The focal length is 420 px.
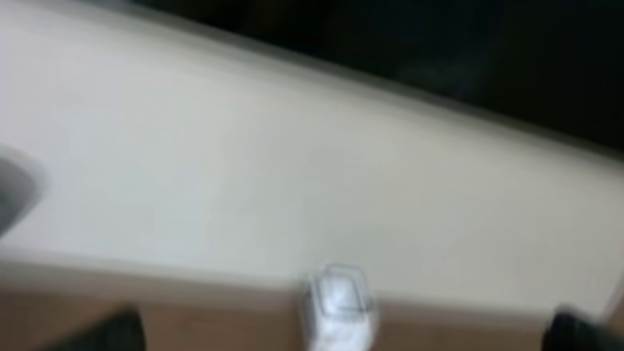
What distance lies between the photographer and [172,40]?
0.571 meters

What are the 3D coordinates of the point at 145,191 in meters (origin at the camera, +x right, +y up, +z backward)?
(-0.244, -0.024, -0.635)

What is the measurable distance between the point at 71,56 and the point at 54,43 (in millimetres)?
22

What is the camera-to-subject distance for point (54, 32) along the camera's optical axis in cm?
54.1

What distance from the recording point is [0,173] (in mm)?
586

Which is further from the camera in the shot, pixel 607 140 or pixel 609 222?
pixel 609 222

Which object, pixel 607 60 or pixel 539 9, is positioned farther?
pixel 607 60

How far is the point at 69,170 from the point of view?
60.2 centimetres

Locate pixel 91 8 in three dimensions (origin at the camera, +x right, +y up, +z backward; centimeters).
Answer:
(-27.3, 20.8, -54.1)

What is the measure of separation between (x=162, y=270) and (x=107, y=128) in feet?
0.784

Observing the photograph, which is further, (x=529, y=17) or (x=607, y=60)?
(x=607, y=60)

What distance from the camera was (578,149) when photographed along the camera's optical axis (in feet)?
2.544

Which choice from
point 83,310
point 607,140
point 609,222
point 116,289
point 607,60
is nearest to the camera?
point 83,310

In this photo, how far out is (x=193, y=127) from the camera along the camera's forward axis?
24.25 inches

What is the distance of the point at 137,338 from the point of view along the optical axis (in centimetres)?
9.8

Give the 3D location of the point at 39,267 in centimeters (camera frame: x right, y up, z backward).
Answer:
(-40.2, -13.7, -64.4)

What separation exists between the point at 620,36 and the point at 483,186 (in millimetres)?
357

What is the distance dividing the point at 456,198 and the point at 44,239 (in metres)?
0.667

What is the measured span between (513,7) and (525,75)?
4.60 inches

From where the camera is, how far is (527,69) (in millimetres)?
693

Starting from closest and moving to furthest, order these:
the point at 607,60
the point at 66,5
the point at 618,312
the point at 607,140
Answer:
the point at 66,5
the point at 607,60
the point at 607,140
the point at 618,312

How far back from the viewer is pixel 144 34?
0.562m

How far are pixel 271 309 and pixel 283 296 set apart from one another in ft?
0.150
